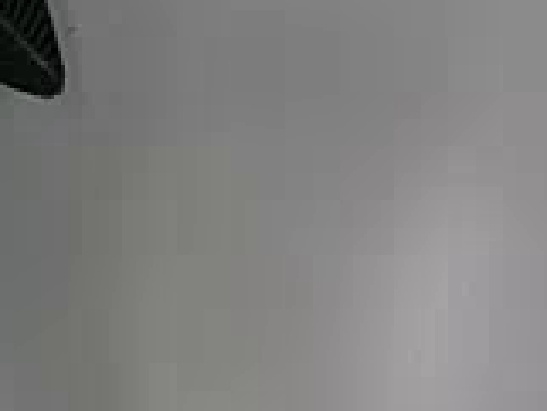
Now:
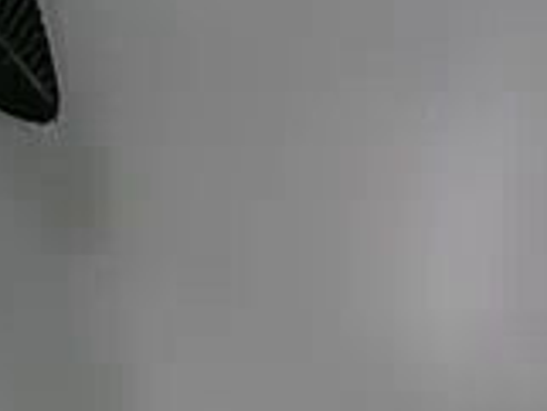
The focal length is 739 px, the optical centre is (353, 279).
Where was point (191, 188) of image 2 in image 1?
[292, 374]
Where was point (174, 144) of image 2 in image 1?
[287, 345]
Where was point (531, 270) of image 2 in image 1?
out of view
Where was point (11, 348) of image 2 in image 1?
out of view
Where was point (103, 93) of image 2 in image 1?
[248, 313]
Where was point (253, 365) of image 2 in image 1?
out of view
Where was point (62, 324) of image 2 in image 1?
out of view
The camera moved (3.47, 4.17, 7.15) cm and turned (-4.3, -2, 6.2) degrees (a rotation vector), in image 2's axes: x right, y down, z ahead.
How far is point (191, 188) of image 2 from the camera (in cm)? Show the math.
Match in image 1: (292, 374)
Lens distortion: small
Without the rotation = (292, 374) rotated by (4.3, 2, -6.2) degrees = (326, 323)
Disparity in x = 326 - 191 = 135 px
Pixels from centre = 326 - 353 = -27 px
Depth = (focal length * move right - pixels from centre * move ahead) / disparity = (739 * 3.47 - (-27) * 7.15) / 135 = (2564.33 - (-193.05)) / 135 = 2757.38 / 135 = 20.4 cm
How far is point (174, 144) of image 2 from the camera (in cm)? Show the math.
Match in image 1: (287, 345)
Lens distortion: small
Without the rotation = (287, 345) rotated by (4.3, 2, -6.2) degrees = (318, 295)
Disparity in y = 295 - 144 = 151 px
Pixels from centre = 295 - 279 = 16 px
Depth = (focal length * move down - pixels from centre * move ahead) / disparity = (739 * 4.17 - 16 * 7.15) / 151 = (3081.63 - 114.4) / 151 = 2967.23 / 151 = 19.7 cm
